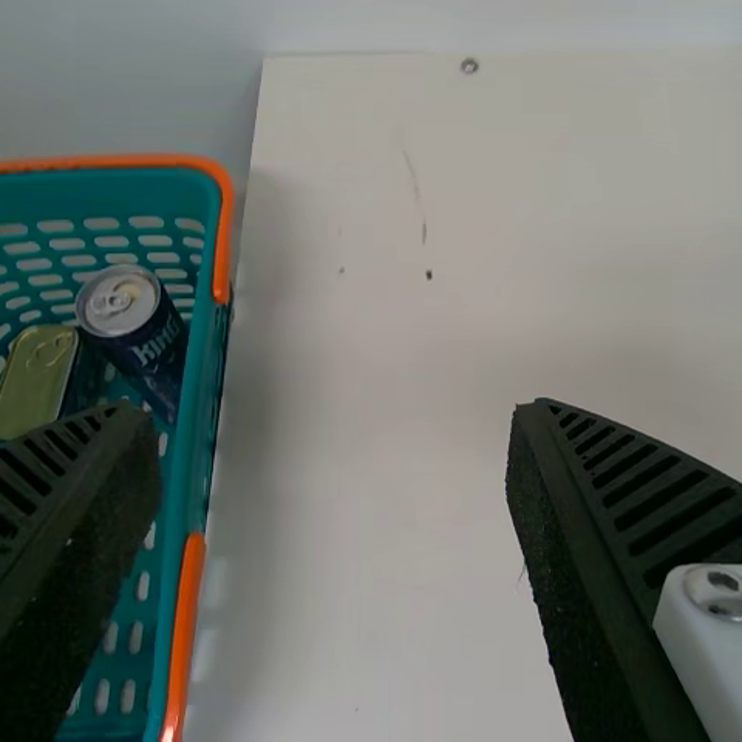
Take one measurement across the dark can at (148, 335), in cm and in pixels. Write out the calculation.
Actual size ≈ 5.4 cm
Edge pixels: (115, 365), (176, 311)
Apparent size = √((176 − 115)² + (365 − 311)²) = 81 px
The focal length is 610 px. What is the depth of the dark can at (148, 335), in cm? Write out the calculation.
Distance = focal length × actual size ÷ apparent size = 610 × 5.4 ÷ 81 = 40.7 cm
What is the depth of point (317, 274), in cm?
40.3
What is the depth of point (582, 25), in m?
0.477
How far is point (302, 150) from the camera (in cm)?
45.3
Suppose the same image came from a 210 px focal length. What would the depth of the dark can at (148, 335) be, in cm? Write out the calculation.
Distance = focal length × actual size ÷ apparent size = 210 × 5.4 ÷ 81 = 14.0 cm
